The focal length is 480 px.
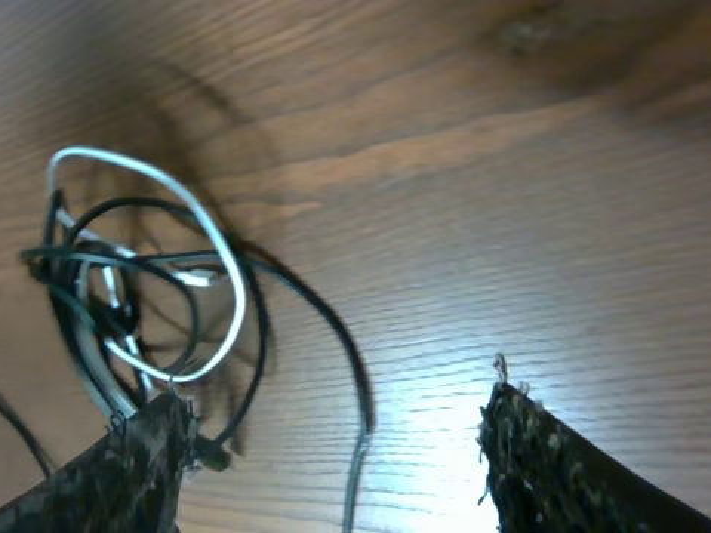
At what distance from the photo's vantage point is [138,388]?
300mm

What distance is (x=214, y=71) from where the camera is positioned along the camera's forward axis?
253 mm

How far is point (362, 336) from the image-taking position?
0.803 ft

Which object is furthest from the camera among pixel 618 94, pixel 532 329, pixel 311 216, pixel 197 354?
pixel 197 354

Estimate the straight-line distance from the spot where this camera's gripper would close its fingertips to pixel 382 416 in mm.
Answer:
159

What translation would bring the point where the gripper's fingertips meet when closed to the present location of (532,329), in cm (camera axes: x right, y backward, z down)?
(8.4, -12.1, -0.7)

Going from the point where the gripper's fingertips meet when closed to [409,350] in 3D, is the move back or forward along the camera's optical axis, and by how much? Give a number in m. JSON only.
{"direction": "forward", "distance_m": 0.142}

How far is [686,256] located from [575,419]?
3.17 inches

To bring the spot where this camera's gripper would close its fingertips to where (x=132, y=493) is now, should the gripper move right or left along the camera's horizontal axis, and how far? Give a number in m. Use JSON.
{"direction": "left", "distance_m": 0.028}

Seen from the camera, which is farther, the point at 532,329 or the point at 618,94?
the point at 532,329

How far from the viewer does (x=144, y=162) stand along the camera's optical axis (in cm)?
27.6

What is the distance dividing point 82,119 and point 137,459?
0.284 m

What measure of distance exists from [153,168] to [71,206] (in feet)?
0.259

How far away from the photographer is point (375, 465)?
252 millimetres

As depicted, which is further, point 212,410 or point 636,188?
point 212,410

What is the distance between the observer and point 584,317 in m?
0.208

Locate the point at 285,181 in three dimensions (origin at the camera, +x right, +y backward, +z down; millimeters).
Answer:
(-37, -247, -44)

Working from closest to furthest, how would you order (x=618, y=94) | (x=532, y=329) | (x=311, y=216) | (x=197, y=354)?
(x=618, y=94) < (x=532, y=329) < (x=311, y=216) < (x=197, y=354)

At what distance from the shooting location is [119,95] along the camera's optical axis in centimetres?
27.7

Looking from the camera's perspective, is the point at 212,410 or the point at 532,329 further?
the point at 212,410

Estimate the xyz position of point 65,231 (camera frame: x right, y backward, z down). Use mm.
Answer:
(-189, -300, -23)

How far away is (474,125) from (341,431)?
0.547 feet

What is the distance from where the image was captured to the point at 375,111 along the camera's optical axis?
0.742 ft

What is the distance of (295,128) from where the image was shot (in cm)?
24.1

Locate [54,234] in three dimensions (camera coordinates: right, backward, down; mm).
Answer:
(-200, -305, -21)

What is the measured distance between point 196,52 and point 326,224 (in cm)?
12.0

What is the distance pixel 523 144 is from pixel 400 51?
2.72 inches
